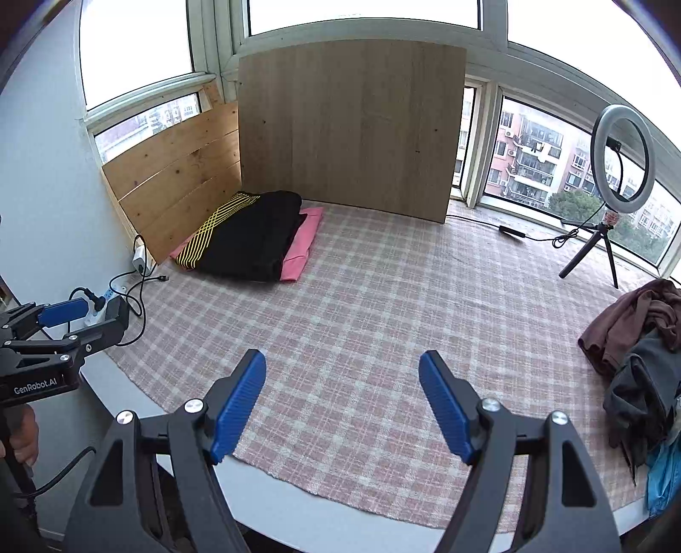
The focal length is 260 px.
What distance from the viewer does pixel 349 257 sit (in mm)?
476

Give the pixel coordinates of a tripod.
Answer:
(619, 170)

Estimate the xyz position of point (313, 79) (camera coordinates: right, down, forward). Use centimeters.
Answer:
(-6.4, -45.6, 44.8)

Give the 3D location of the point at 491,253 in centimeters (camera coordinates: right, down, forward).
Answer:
(30.8, -6.4, 47.6)

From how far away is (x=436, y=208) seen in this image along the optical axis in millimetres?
534

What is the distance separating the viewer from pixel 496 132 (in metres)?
0.464

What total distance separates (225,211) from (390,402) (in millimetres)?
533

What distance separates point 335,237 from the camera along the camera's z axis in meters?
0.519

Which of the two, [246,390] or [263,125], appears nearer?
[246,390]

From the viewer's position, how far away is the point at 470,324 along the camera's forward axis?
364 millimetres

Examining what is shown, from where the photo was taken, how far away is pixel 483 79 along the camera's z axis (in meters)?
0.366

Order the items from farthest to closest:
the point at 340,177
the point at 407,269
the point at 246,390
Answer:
the point at 340,177, the point at 407,269, the point at 246,390

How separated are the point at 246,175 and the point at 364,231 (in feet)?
1.261

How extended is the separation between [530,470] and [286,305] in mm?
382

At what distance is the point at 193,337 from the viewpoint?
0.363 meters

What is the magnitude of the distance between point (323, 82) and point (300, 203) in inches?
11.55

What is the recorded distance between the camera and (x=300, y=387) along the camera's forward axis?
12.25 inches

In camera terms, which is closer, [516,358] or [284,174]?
[516,358]

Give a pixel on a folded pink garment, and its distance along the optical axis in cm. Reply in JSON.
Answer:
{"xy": [300, 251], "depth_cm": 46.5}
